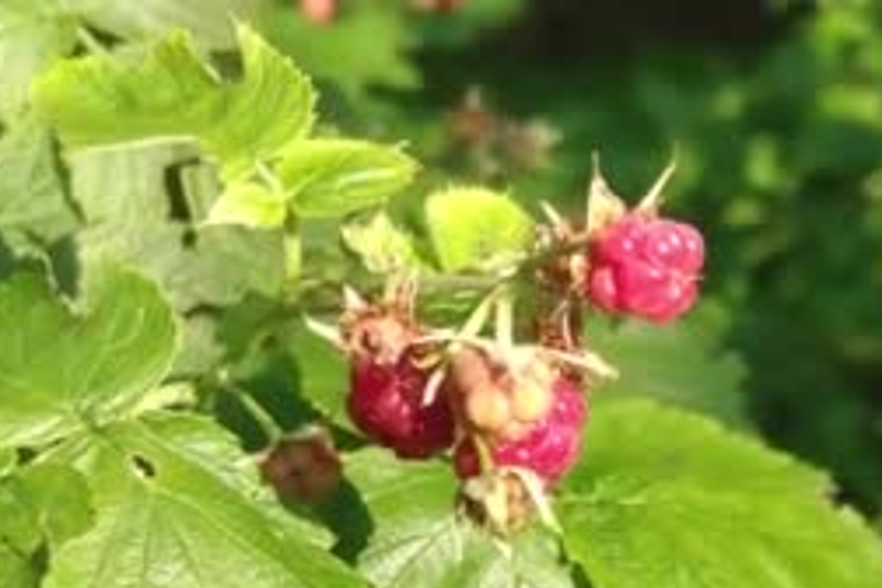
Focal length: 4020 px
Prompt: What's the range from the camera to the raspberry cluster @ [505, 372]?
Response: 51.3 centimeters

Prompt: Roughly how far is the red raspberry @ [540, 439] from the raspberry cluster @ [505, 372] in the actual scene?
Response: 1.4 centimeters

Prompt: How far does the red raspberry @ [540, 439] lie from the point of view of this shot?
Response: 52.4 centimeters

Prompt: Identify the one closer to the camera: pixel [5, 239] or pixel [624, 250].
Response: pixel [624, 250]

Prompt: Tell me how far it is between pixel [624, 250] and pixel [5, 239].
Response: 13.5 centimeters

Prompt: How far is pixel [50, 225] from where the picture was taken?
Response: 62.4 centimeters

Prompt: Let me know the depth of pixel [372, 474].
Response: 55.5 centimeters

